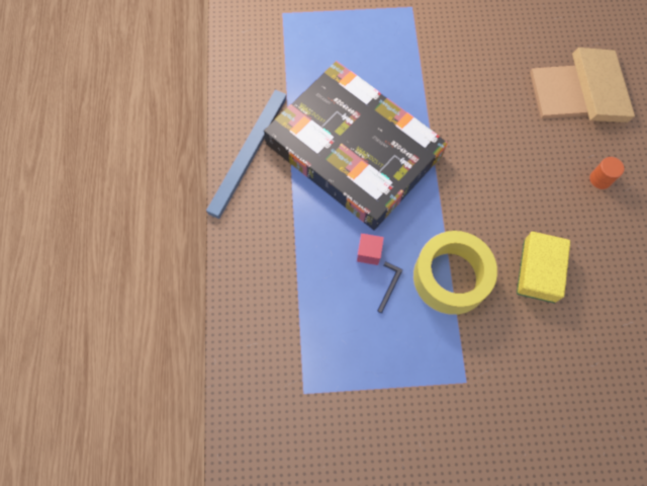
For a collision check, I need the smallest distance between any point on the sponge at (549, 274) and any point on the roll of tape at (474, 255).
about 4 cm
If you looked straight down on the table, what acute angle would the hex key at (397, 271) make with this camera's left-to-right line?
about 63 degrees
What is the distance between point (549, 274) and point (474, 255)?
about 11 cm
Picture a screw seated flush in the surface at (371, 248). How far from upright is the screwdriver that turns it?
about 0 degrees
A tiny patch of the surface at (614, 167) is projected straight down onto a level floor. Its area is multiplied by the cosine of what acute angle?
about 0 degrees
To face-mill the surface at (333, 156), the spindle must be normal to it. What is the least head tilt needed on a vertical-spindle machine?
about 0 degrees
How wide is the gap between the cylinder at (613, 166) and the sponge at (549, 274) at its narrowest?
about 12 cm
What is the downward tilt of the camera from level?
about 70 degrees
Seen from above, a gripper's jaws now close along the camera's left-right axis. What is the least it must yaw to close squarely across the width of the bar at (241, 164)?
about 23 degrees
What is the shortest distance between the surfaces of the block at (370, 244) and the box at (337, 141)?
about 2 cm
